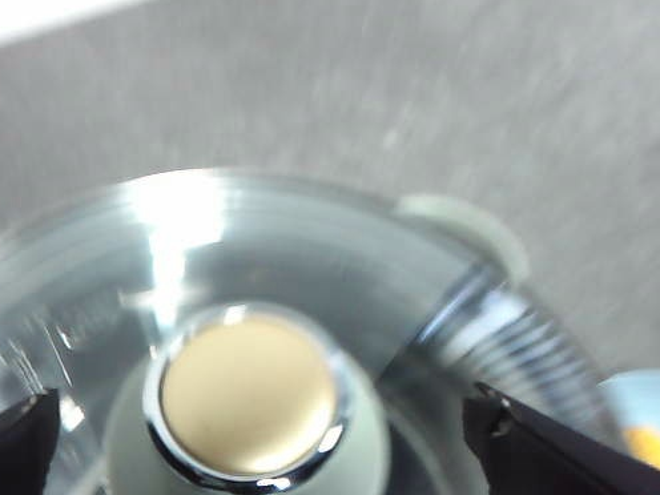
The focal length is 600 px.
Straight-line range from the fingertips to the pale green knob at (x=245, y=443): 0.01 m.
